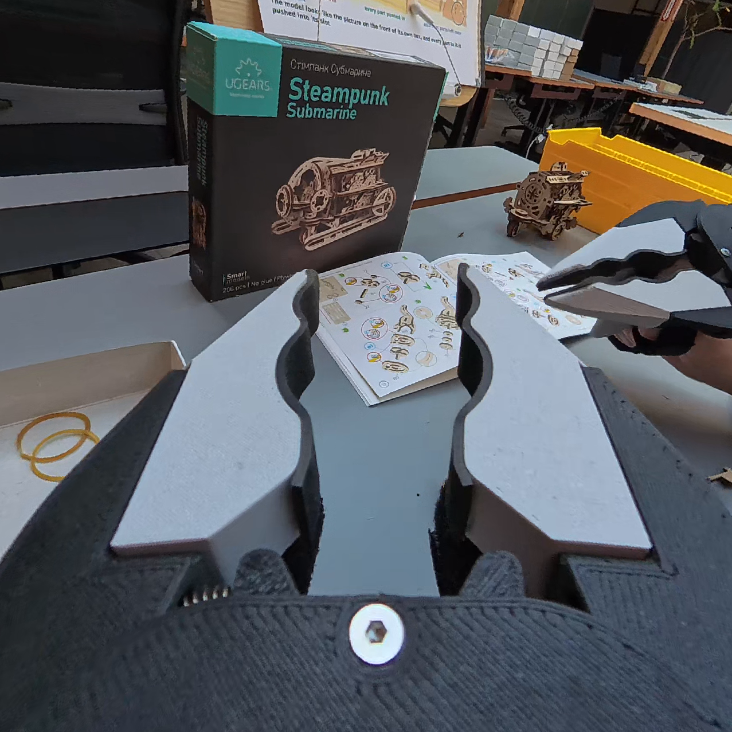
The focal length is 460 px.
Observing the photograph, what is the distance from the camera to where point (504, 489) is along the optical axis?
7.1 centimetres

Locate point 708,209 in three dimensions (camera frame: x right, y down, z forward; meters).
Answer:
(0.214, -0.099, 0.266)

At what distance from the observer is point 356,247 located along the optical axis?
1.300 feet

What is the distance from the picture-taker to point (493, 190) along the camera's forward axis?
67.2 cm

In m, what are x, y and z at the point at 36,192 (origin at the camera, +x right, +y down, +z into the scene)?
(-0.286, -0.156, 0.403)

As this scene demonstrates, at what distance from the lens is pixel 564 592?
2.51 inches

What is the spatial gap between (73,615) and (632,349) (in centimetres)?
32.6

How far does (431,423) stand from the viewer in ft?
0.96

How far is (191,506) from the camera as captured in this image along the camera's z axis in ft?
0.24

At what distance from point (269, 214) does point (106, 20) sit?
99.2cm

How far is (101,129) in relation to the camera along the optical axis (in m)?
1.07

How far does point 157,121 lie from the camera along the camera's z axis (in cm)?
115.4

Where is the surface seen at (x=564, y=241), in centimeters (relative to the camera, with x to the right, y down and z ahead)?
(26.1, -16.7, 57.2)

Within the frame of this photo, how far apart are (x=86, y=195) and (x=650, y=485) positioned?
1.597ft

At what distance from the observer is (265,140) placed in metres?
0.28

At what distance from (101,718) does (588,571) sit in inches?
2.19

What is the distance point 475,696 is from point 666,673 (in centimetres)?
2.0

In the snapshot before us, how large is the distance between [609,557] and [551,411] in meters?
0.03
